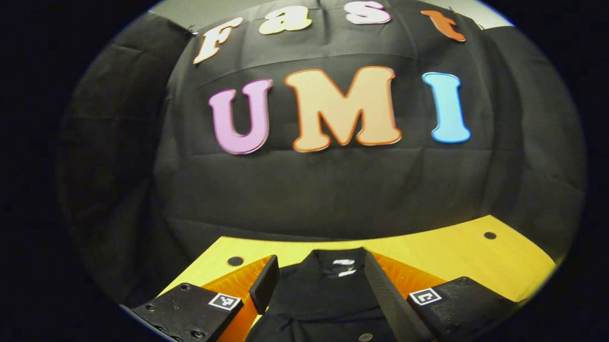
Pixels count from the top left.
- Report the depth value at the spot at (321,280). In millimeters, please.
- The camera is 335mm from the spot at (321,280).
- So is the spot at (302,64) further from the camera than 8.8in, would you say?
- yes
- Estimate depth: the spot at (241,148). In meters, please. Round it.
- Somewhere near 0.60m.
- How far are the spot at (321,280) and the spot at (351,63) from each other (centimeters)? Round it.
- About 70cm.
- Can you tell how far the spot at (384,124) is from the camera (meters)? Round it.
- I'd say 0.47m.
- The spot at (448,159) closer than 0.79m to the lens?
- yes
